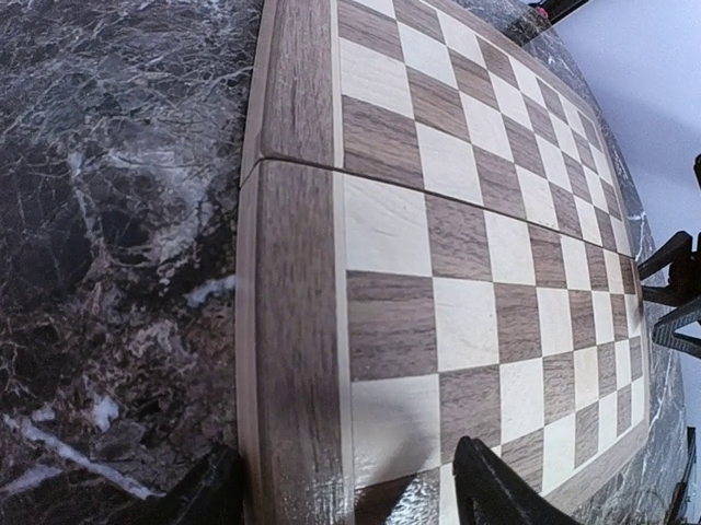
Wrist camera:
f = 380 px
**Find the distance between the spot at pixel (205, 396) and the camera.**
96 mm, roughly.

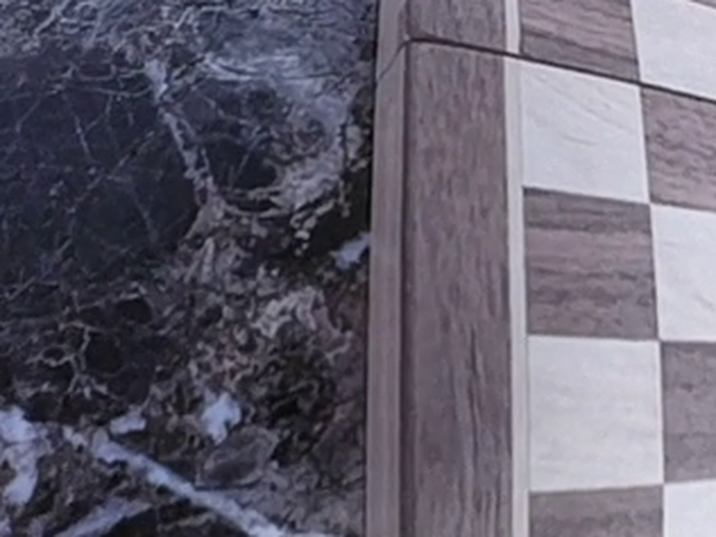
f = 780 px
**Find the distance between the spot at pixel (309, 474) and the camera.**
153 mm, roughly.

